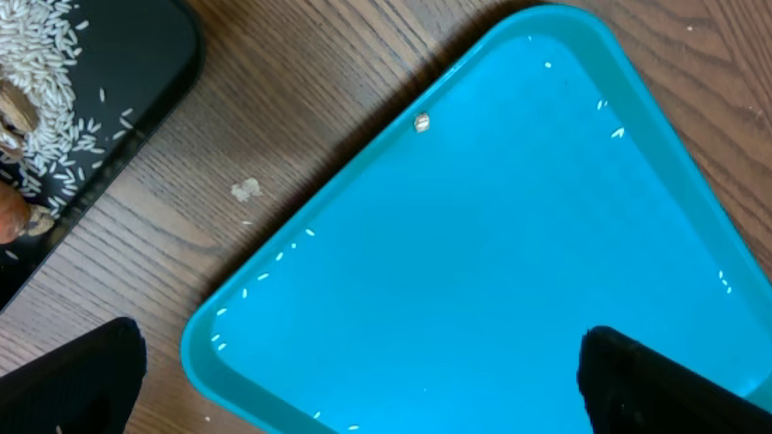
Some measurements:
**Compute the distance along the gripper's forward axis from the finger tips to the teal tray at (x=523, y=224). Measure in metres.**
Approx. 0.170 metres.

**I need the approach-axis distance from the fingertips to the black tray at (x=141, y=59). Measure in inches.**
Approx. 5.7 inches.

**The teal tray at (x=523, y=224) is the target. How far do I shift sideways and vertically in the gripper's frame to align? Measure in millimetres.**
Right 98 millimetres, then down 75 millimetres.

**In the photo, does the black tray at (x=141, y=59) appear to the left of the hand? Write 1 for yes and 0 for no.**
1

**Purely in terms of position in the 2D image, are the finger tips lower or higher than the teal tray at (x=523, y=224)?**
Lower.

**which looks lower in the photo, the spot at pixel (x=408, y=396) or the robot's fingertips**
The spot at pixel (x=408, y=396).

